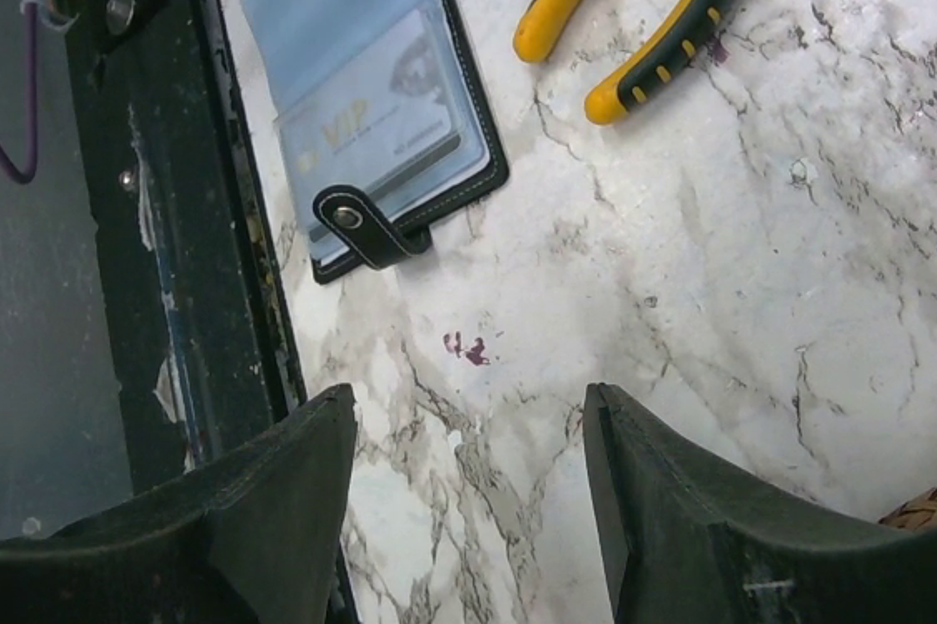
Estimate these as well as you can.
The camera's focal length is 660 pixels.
<question>Along the gripper's forward direction, how far do the fingertips have left to the grey credit card?</question>
<answer>That'd be 14.5 cm.</answer>
<question>Does the grey credit card sit on the left-hand side of the gripper in this picture? (Y/N)</question>
<answer>Y</answer>
